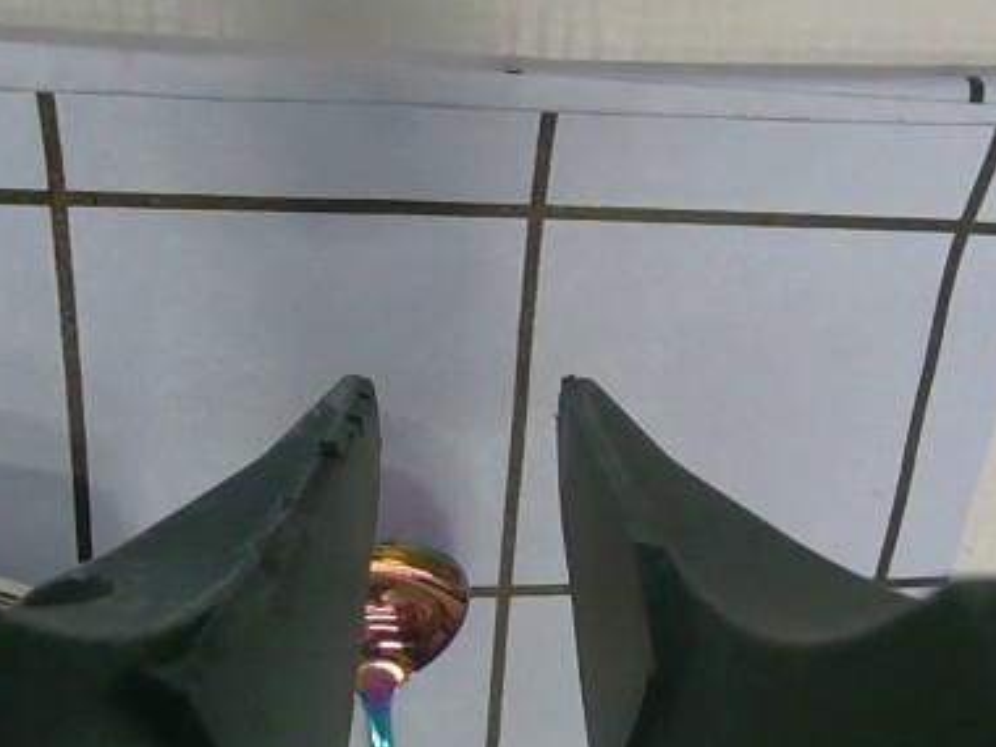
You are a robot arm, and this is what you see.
For the iridescent spoon, what's the left/right correction for the gripper in cm? A rough figure will do. Use a full sentence.
I need to move sideways to line up with the iridescent spoon, and the move is 1 cm to the left.

